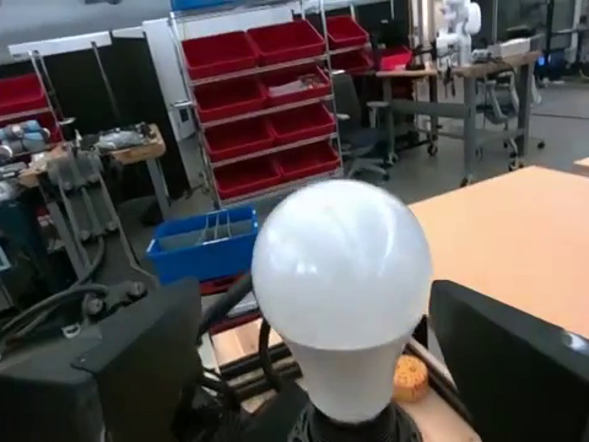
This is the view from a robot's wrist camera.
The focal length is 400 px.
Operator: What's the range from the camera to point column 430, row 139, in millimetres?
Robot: 4289 mm
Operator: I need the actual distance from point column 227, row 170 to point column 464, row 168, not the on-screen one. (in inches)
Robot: 81.4 in
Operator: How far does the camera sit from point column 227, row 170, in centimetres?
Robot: 346.5 cm
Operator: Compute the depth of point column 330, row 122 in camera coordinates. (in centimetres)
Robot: 358.4 cm
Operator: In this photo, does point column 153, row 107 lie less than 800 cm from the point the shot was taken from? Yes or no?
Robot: yes
